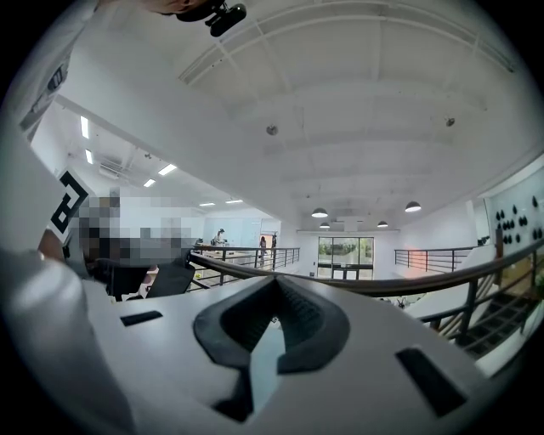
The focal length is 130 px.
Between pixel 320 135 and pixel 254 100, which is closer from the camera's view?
pixel 254 100

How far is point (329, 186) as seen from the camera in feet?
14.695

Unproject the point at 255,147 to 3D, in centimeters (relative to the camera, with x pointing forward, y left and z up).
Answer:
(316.3, 54.7, 179.2)

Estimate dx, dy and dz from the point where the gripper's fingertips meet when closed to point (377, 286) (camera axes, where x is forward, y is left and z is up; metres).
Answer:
(0.339, -0.471, -0.277)

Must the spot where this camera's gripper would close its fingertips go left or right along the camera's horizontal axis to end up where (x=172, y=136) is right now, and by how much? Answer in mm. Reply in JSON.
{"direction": "left", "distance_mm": 1473}

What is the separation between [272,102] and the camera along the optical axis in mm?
1966

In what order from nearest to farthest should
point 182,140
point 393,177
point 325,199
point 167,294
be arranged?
point 167,294
point 182,140
point 393,177
point 325,199

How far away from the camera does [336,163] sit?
11.301ft

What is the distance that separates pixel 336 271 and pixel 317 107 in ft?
24.818

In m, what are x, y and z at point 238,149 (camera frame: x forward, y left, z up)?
(2.651, 0.848, 1.482)

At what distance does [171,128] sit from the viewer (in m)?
1.316

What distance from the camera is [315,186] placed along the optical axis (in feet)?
15.196

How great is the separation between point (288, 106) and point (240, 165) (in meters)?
1.613

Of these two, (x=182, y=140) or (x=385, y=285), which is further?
(x=182, y=140)

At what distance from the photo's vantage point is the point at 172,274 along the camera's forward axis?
0.777 meters

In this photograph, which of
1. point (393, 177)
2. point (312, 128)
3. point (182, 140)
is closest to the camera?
point (182, 140)

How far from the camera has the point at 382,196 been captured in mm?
4078

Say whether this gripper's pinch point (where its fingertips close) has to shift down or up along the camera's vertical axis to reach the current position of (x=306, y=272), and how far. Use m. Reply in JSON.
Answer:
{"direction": "down", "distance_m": 3.321}

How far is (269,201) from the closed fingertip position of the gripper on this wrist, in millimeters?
3967

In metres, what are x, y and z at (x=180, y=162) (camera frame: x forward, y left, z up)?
(1.586, 1.431, 0.780)

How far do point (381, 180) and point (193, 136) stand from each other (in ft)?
17.180

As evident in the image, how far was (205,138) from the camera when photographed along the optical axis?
6.163ft

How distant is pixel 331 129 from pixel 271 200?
2.644 meters

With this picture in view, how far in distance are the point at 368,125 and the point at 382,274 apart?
267.86 inches

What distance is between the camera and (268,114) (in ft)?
7.363

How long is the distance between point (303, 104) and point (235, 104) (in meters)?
1.305

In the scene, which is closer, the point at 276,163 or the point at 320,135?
the point at 320,135
